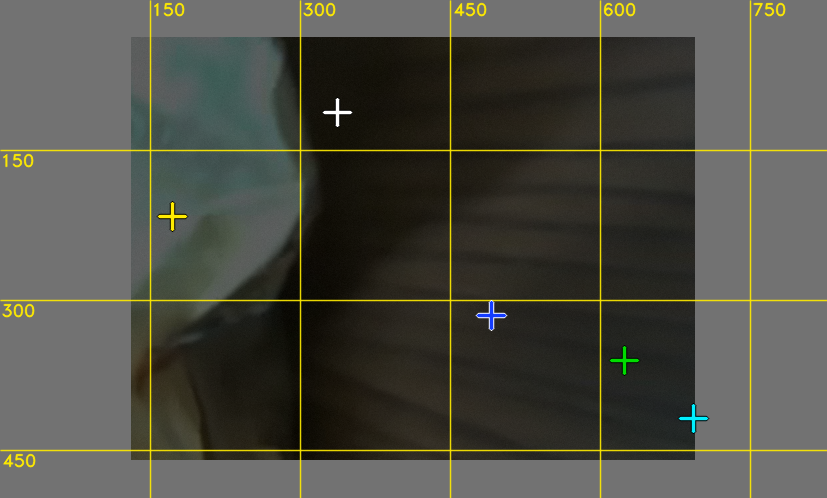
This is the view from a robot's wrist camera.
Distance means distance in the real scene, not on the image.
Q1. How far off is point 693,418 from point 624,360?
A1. 1.6 cm

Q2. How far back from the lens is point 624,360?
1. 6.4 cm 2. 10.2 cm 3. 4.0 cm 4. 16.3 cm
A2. 4

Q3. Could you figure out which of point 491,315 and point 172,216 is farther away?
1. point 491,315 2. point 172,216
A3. 1

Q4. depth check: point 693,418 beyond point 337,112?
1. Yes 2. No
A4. 2

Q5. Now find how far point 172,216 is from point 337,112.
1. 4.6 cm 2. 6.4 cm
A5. 2

